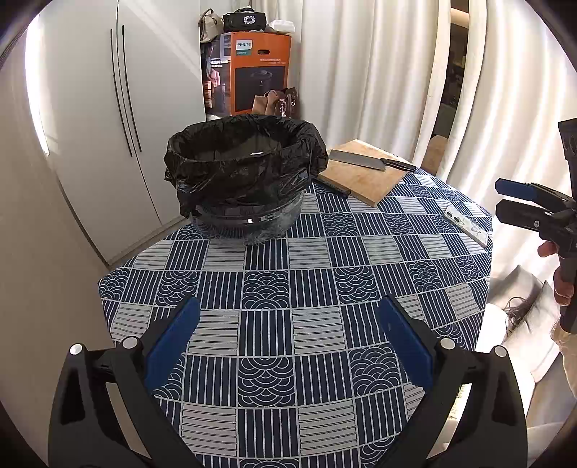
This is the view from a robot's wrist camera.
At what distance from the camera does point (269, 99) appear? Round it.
101 cm or so.
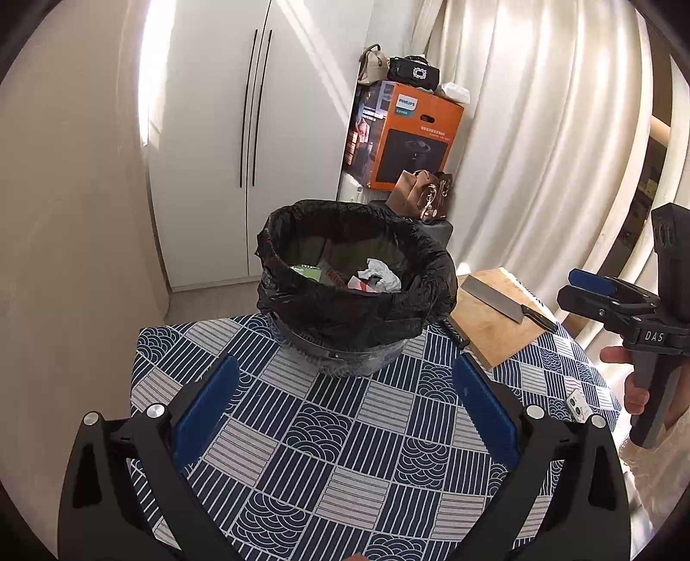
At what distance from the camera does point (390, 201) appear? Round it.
118 cm or so.
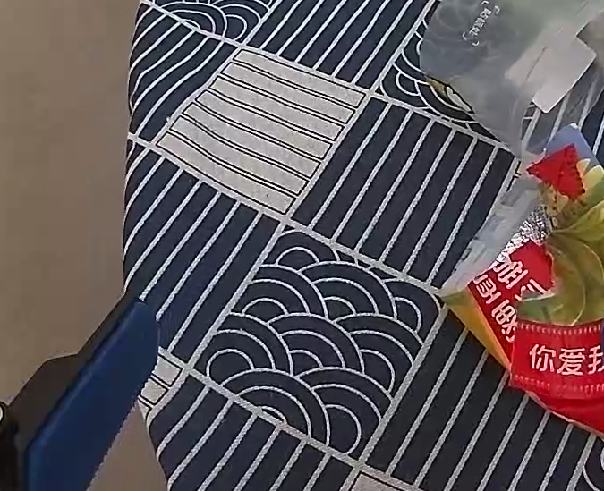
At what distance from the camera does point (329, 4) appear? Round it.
27 cm or so.
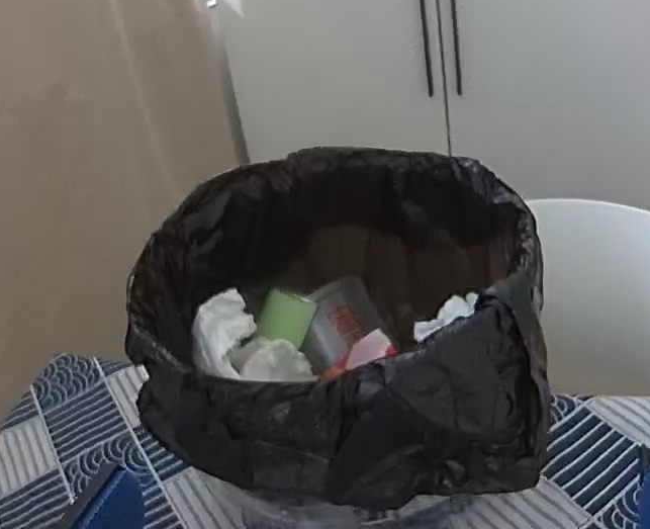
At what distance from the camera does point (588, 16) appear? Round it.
113 cm or so.
